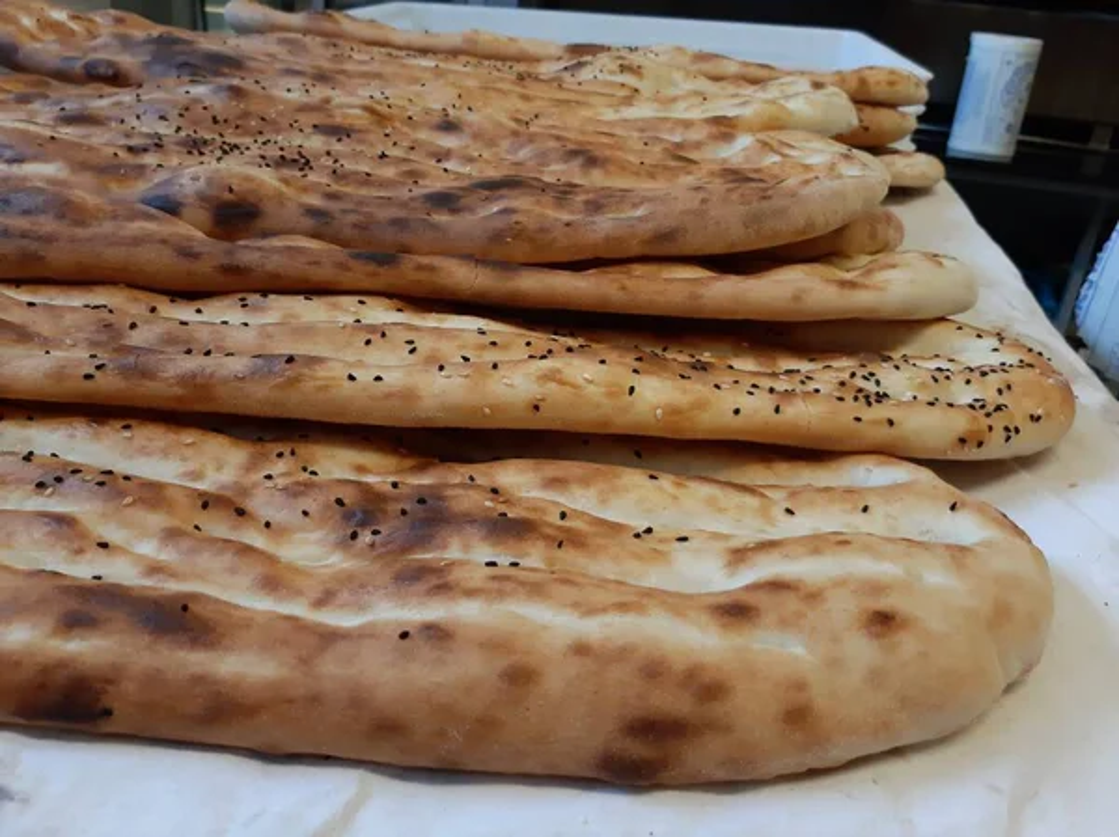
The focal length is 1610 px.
<question>Please work out how wide the white container @ <994, 96> is. Give it in cm.</question>
<answer>6</answer>
<question>Tell me how long the white container @ <994, 96> is, end to end. Give it in cm.</question>
<answer>11</answer>
<question>i need the depth for the white container @ <994, 96>
Give it in cm.</question>
<answer>135</answer>
